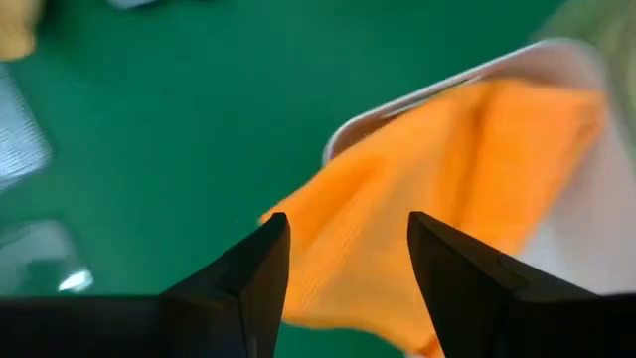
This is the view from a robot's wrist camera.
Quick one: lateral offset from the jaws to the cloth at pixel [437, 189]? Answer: Something like 5.3 cm right.
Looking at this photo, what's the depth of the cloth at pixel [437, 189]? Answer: It's 17.2 cm away.
